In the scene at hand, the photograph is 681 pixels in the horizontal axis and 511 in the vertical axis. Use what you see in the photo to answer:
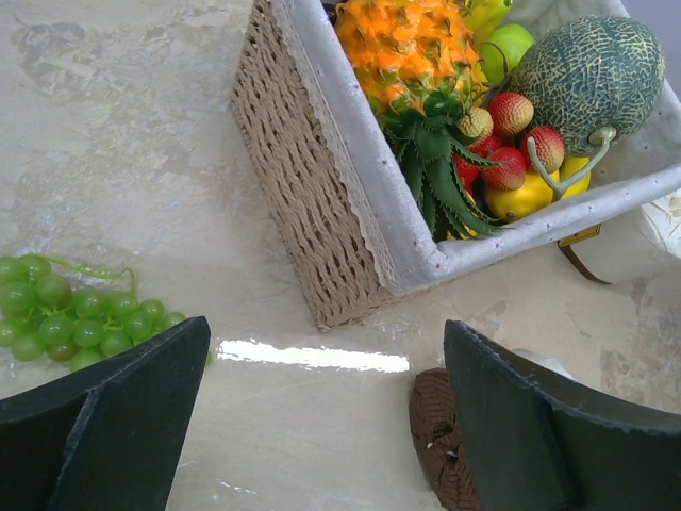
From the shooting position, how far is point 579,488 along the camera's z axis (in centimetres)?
6.4

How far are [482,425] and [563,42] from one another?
0.349 meters

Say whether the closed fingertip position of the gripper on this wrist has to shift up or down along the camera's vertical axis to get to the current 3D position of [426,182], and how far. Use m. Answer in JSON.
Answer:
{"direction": "up", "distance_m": 0.074}

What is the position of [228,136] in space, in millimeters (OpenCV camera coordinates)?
(-114, -116, 395)

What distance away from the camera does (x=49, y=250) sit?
0.309 m

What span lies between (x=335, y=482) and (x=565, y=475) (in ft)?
1.021

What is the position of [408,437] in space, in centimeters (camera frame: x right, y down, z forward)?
(5.5, 16.0, 37.2)

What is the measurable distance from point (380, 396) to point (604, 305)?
1.119 ft

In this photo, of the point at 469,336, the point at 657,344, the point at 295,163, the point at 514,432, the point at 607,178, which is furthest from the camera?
the point at 657,344

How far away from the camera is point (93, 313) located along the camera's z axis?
0.281m

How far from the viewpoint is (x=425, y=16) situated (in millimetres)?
251

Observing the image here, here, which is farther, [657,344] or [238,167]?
[657,344]

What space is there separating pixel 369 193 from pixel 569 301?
1.250ft

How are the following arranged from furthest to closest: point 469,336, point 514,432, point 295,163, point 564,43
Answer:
point 564,43, point 295,163, point 469,336, point 514,432

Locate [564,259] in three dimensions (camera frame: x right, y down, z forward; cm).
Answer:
(27.5, 0.0, 52.3)

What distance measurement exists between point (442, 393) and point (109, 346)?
0.807 feet

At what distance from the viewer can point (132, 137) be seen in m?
0.360

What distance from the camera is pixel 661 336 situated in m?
0.549

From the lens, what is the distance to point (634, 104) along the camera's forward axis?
0.329 metres

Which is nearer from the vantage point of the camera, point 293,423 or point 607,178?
point 293,423

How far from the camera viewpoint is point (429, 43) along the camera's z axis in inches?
9.84

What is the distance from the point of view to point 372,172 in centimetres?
23.0

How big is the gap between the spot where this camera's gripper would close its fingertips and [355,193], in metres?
0.121

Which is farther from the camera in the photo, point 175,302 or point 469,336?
point 175,302

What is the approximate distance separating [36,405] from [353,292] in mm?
234

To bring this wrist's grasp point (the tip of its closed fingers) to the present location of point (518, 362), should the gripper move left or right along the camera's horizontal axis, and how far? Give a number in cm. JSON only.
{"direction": "right", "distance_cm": 4.9}

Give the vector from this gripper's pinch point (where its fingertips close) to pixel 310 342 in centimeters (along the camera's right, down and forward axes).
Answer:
(-2.4, 4.9, 21.6)
